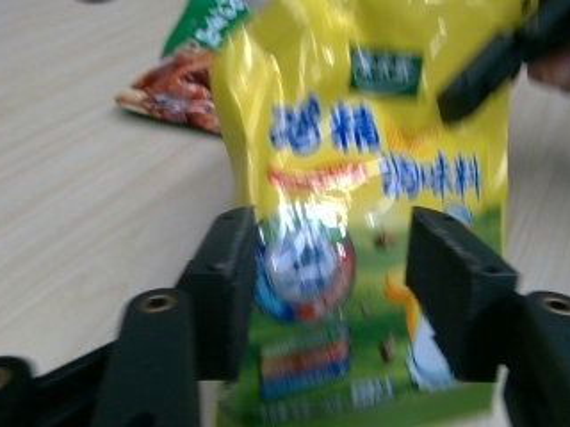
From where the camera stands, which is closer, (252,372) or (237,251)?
(237,251)

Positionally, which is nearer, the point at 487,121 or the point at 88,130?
the point at 487,121

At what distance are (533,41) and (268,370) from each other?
0.17 metres

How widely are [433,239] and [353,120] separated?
83 mm

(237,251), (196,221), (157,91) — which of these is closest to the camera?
(237,251)

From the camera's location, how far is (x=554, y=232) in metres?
0.26

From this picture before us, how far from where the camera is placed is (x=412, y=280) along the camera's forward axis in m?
0.10

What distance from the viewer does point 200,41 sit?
1.118ft

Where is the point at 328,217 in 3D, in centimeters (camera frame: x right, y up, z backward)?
(1.6, -0.2, -14.3)

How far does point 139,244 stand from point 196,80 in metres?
0.15

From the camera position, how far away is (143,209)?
240mm

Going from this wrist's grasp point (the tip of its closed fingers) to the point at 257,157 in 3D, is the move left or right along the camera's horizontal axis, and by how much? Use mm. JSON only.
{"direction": "left", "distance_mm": 24}

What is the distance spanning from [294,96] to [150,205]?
0.13 m

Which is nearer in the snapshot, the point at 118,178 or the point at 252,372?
the point at 252,372

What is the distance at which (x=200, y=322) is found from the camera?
72mm

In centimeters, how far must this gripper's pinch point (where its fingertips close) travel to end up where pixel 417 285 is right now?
2.9

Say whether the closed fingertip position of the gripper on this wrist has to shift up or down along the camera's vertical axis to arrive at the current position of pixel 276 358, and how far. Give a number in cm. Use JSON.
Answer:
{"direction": "down", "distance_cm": 4.5}

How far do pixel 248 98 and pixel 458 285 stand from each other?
0.10 meters

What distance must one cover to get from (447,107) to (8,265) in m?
0.23

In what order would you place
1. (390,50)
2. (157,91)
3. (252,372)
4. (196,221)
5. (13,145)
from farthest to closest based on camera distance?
(157,91) > (13,145) > (196,221) > (390,50) > (252,372)

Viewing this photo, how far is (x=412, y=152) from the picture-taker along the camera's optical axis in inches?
6.25

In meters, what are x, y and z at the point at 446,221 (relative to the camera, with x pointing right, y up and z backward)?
(0.039, -0.002, -0.091)

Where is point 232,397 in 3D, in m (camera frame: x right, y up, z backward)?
(-0.018, -0.064, -0.134)

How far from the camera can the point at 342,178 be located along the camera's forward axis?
14.8 centimetres

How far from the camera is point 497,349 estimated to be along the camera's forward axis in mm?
72

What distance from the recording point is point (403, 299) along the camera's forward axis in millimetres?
145

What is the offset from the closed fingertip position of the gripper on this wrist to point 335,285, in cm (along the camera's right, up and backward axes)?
(0.4, -2.0, -2.8)
